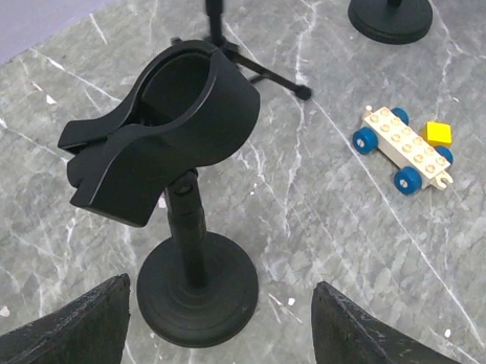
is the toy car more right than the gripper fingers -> yes
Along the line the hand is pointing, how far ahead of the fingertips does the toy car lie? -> around 26.7 centimetres
